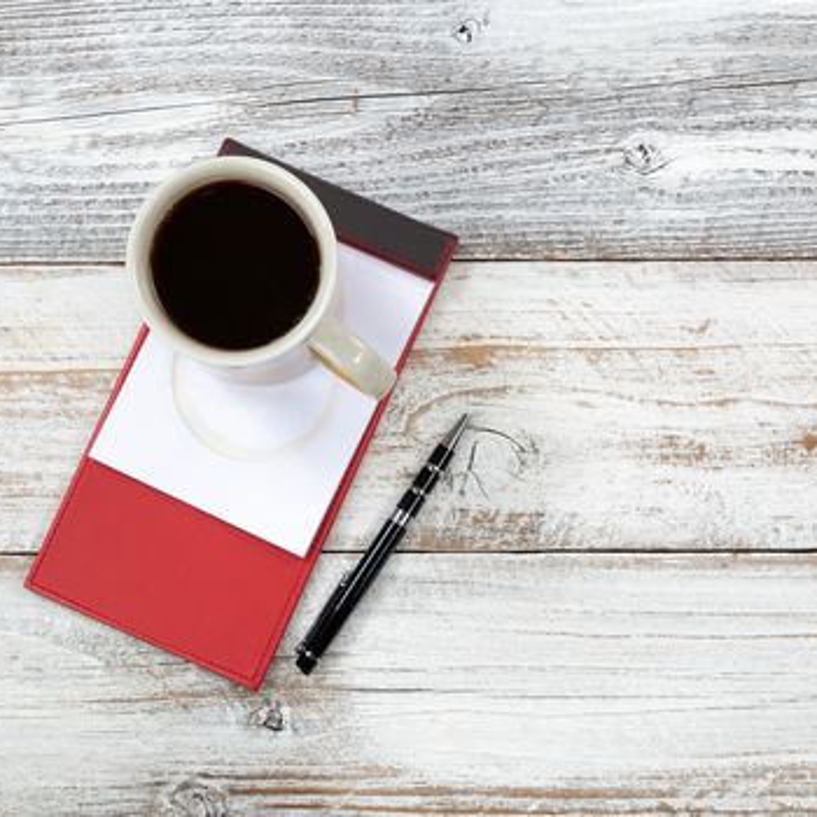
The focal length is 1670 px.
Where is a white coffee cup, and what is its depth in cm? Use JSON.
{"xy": [295, 339], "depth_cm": 67.8}
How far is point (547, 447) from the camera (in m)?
0.769
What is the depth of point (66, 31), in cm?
77.9
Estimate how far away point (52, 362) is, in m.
0.771
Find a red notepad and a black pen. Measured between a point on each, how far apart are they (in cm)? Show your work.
Red notepad: at (194, 547), depth ≈ 75.8 cm
Black pen: at (376, 554), depth ≈ 75.9 cm
Difference across the image ≈ 8.3 cm
Depth difference = 75.9 - 75.8 = 0.1 cm
Straight-line distance = √(difference across the image² + depth difference²) = √(8.3² + 0.1²) = 8.3 cm
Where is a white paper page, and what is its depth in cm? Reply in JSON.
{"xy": [260, 421], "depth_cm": 75.0}
